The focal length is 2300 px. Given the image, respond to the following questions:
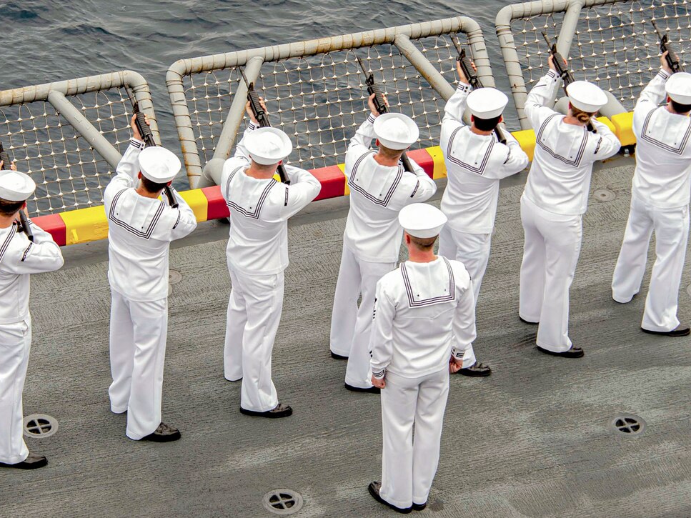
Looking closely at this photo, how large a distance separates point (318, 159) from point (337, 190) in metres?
7.68

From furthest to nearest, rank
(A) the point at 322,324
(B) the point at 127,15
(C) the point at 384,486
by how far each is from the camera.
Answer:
(B) the point at 127,15 → (A) the point at 322,324 → (C) the point at 384,486

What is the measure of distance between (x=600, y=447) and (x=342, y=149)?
13.2 meters

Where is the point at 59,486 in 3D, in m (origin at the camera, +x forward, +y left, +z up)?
(12.44, 1.55, -1.23)

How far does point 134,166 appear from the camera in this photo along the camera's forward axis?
12.7 metres

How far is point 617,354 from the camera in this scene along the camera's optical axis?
48.7 feet

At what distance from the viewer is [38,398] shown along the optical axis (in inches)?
542

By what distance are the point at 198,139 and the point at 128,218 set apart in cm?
1353

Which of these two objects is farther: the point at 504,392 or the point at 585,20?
the point at 585,20

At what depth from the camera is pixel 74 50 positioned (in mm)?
28145

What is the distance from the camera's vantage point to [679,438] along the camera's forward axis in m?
13.3

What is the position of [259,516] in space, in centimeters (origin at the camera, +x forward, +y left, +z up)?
(1218, 46, -136)

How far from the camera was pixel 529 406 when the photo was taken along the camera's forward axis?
1387 centimetres

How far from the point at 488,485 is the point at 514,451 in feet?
1.79

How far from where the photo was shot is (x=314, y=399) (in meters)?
14.0

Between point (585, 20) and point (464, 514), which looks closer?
point (464, 514)

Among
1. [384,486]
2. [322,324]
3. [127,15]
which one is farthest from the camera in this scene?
[127,15]

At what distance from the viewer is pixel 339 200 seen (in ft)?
59.5

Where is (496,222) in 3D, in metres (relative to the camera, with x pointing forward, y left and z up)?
(17.52, -1.15, 0.28)

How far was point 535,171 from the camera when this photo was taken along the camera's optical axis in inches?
572

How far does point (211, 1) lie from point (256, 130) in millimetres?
17901

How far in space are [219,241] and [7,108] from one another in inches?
427

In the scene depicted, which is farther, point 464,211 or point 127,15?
point 127,15
